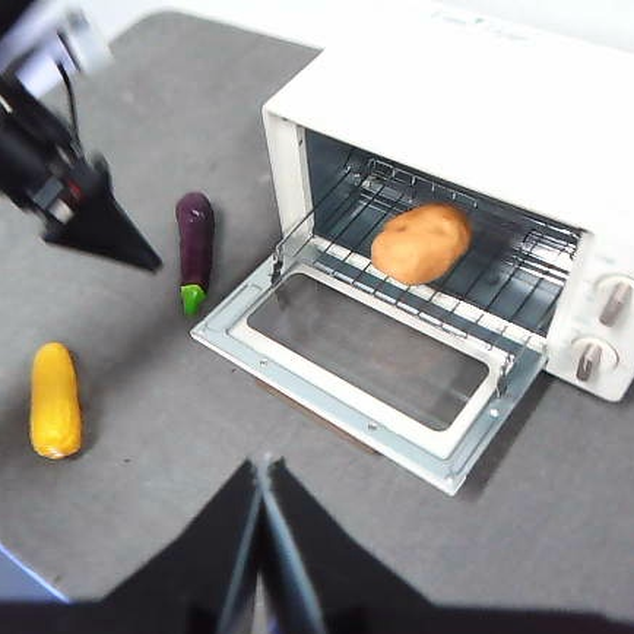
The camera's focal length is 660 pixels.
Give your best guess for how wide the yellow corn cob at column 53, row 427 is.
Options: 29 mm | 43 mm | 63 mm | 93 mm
43 mm

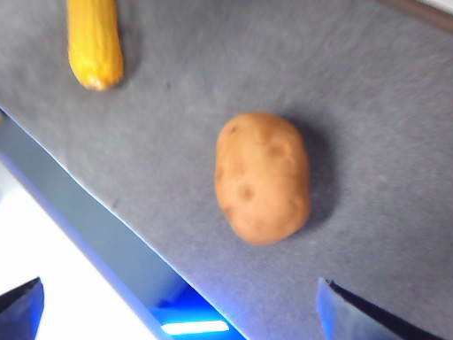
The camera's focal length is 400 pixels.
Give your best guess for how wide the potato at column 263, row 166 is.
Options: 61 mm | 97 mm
61 mm

